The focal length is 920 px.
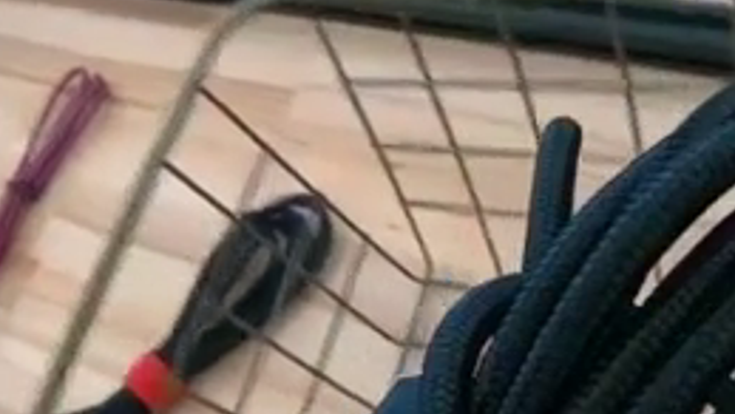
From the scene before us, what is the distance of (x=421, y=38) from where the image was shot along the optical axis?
1.361 ft

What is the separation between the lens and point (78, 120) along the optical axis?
1.580 ft

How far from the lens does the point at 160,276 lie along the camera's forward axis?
16.03 inches

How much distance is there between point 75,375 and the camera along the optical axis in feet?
1.306

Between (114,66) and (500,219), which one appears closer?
(500,219)

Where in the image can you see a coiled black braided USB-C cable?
(685, 353)

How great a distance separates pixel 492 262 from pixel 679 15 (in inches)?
4.64

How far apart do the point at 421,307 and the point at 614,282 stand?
26.6 cm

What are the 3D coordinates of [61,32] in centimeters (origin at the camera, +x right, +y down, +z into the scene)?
(-17.3, -9.8, 53.4)

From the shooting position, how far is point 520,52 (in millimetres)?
389

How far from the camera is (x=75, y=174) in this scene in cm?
46.6

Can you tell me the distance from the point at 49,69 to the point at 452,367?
47.9 cm

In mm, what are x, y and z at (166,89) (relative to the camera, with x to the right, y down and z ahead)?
(-101, -58, 470)

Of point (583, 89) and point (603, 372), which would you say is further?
point (583, 89)

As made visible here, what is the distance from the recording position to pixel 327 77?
42.7 centimetres

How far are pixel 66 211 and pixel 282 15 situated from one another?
14.2 cm

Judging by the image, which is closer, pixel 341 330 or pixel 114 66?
pixel 341 330

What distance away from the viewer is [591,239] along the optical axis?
8.5cm
